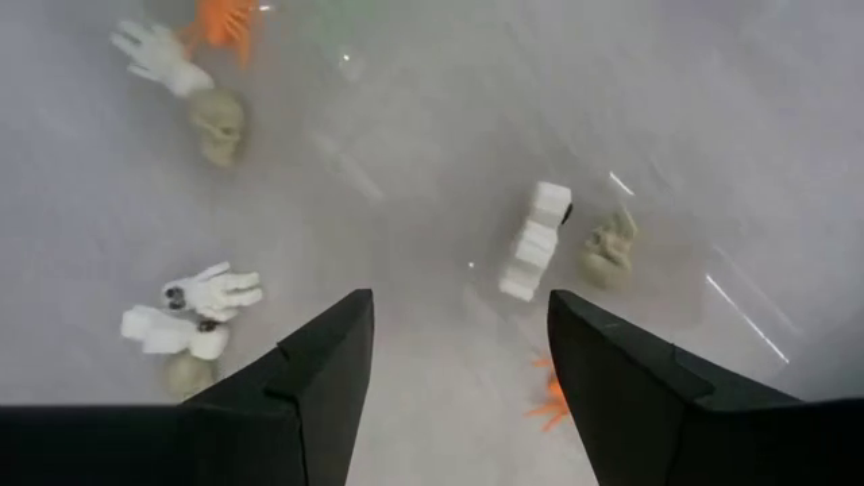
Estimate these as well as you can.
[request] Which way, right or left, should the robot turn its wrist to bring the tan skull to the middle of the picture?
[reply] right
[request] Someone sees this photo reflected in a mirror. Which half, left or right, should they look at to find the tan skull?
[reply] left
